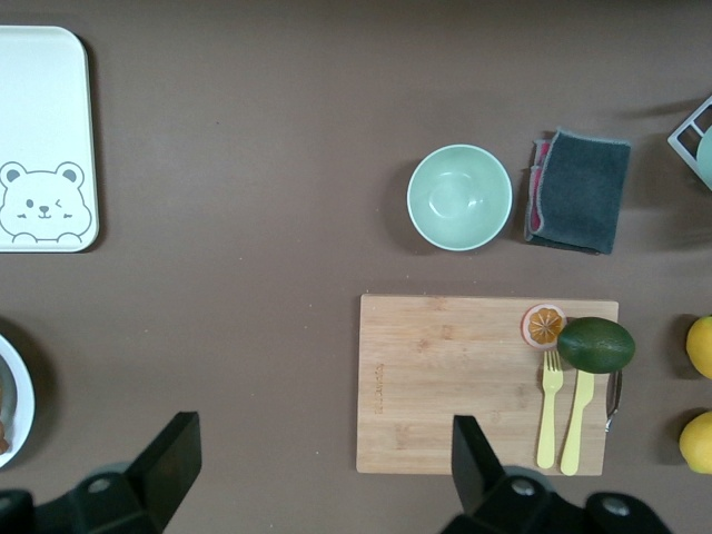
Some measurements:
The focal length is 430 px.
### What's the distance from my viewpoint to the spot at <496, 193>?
50.3 centimetres.

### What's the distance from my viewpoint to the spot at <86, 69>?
51.7 centimetres.

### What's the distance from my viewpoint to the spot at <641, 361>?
56.4 centimetres.

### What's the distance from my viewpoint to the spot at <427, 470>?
56.8 centimetres.

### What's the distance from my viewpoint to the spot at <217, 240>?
54.6 centimetres.

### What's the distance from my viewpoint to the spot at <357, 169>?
53.7 centimetres.

